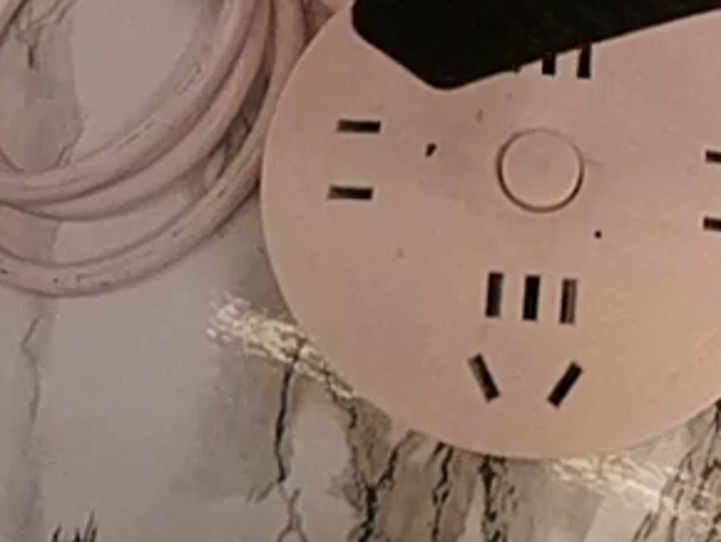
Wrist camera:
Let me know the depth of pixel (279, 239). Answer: around 15.1 centimetres
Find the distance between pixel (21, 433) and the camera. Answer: around 18.3 centimetres
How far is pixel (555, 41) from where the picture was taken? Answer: around 8.7 centimetres
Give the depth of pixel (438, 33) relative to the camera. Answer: around 8.9 centimetres
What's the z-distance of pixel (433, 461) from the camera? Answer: around 16.6 centimetres
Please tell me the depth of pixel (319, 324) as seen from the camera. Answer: around 14.7 centimetres
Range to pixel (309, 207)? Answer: around 15.1 centimetres
